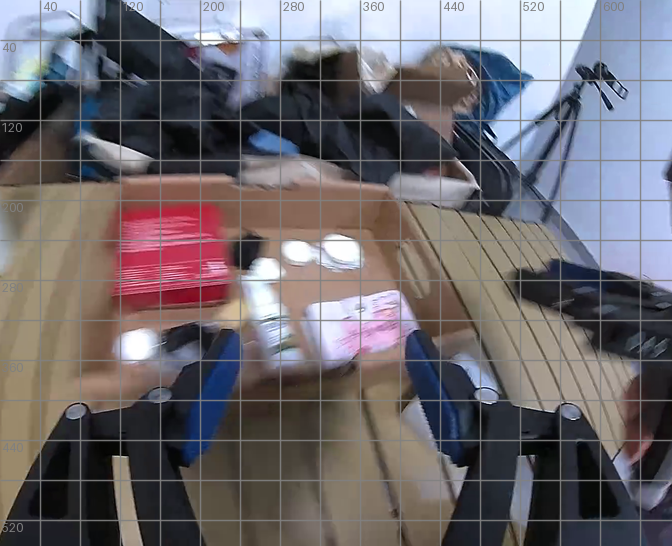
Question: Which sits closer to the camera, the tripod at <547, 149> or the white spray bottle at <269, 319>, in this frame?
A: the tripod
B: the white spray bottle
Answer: B

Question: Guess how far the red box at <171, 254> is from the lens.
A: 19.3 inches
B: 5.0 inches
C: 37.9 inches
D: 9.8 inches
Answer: D

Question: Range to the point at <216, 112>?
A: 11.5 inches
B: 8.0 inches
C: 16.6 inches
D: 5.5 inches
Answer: C

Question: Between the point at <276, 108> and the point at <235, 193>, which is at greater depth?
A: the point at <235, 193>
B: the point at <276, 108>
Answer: B

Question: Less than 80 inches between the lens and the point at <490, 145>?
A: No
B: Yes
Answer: B

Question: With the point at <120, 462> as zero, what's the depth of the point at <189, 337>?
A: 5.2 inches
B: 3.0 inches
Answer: B

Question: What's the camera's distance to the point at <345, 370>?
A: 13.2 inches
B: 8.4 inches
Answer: B

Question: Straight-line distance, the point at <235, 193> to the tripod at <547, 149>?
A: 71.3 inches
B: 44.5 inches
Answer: B

